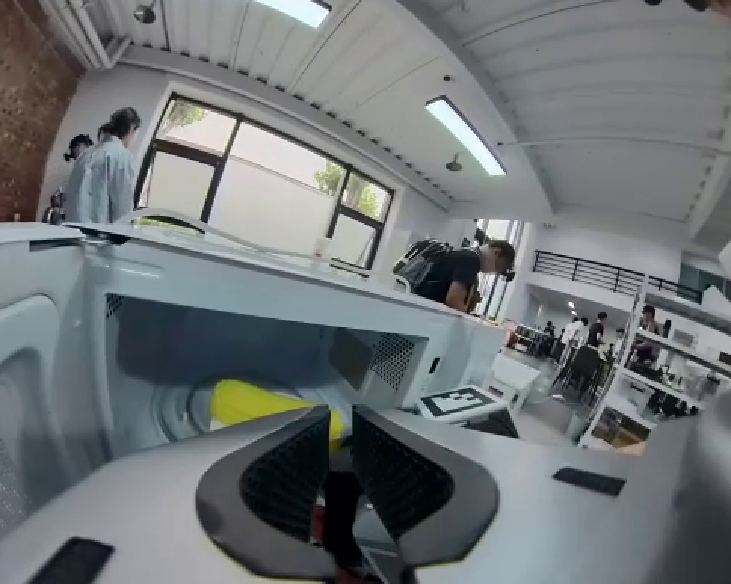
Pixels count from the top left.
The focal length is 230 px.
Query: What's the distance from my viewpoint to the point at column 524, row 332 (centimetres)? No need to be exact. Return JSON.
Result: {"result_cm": 608}
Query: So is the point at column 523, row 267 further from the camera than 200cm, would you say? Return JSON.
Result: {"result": true}
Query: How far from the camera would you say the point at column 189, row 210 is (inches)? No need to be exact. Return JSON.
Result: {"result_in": 88}
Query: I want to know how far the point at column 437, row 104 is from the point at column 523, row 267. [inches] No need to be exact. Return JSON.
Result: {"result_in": 221}
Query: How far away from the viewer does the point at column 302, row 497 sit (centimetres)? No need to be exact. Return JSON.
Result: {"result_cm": 8}
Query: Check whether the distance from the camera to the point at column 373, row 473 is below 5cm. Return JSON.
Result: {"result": false}
